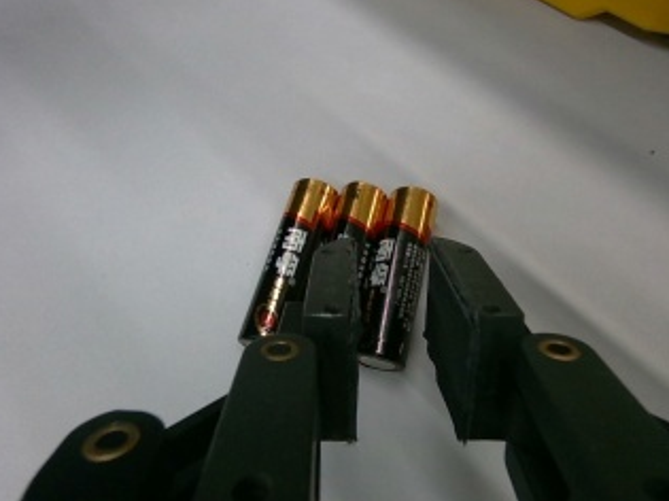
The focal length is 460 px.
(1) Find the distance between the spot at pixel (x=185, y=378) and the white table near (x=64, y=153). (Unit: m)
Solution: roughly 0.099 m
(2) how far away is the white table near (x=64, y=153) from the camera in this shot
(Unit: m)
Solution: roughly 0.166 m
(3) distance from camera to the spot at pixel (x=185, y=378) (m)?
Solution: roughly 0.122 m
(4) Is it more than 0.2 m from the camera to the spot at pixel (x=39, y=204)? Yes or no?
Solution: no
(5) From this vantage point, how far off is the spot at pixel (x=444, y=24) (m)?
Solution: roughly 0.176 m
